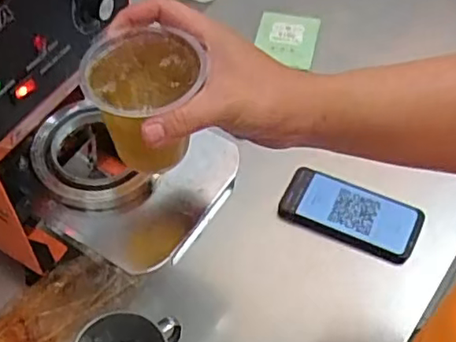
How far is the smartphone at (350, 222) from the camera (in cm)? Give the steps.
Edges: (286, 188), (416, 241)
True span parallel to the image plane ~ 17.5 cm
Span in pixels = sqrt((416 - 286)**2 + (241 - 188)**2) = 140 px
Focal length ~ 590 px
Depth = focal length * true span / span in pixels = 590 * 17.5 / 140 = 73.8 cm
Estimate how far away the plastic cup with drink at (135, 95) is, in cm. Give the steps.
Edges: (142, 25), (143, 174)
True span parallel to the image plane ~ 11.6 cm
Span in pixels = sqrt((143 - 142)**2 + (174 - 25)**2) = 149 px
Depth = focal length * true span / span in pixels = 590 * 11.6 / 149 = 45.9 cm
